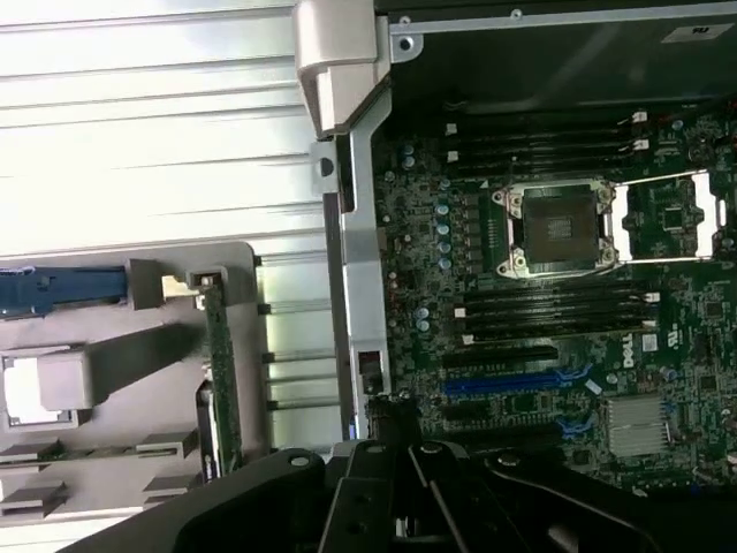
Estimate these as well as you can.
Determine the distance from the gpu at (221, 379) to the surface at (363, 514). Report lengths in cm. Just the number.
24.7
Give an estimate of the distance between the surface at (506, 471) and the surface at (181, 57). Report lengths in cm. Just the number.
39.3
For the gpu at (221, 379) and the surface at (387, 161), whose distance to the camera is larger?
surface at (387, 161)
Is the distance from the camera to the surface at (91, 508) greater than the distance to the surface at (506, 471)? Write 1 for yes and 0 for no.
1
